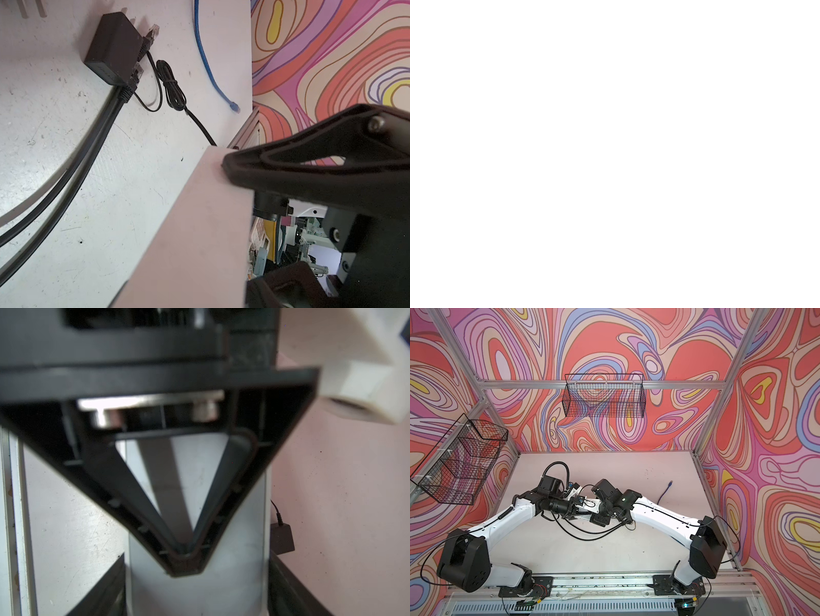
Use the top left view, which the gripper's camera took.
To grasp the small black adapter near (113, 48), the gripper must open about 4.3 centimetres.
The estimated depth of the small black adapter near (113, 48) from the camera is 21.7 centimetres.
